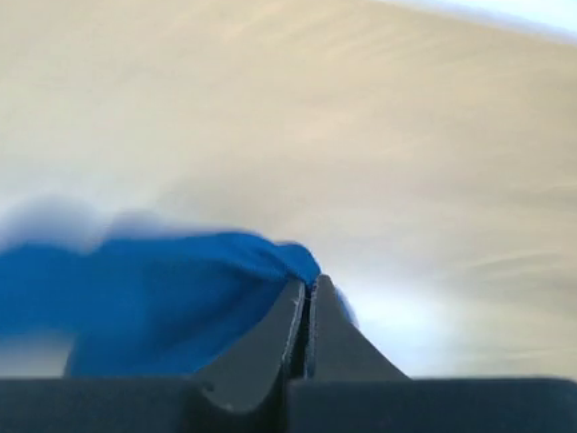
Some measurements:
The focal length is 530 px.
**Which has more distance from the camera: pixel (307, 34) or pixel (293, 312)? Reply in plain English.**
Pixel (307, 34) sits farther back.

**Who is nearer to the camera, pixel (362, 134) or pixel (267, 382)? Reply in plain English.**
Pixel (267, 382).

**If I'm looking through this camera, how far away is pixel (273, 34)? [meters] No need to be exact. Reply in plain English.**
About 0.44 metres.

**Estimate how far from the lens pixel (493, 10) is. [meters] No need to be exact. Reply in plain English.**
Somewhere near 0.46 metres.

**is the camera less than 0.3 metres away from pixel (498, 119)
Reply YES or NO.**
NO.

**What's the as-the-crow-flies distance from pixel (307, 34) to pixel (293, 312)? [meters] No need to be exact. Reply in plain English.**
They're about 0.37 metres apart.

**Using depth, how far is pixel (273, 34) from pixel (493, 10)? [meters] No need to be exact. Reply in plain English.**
0.21 metres

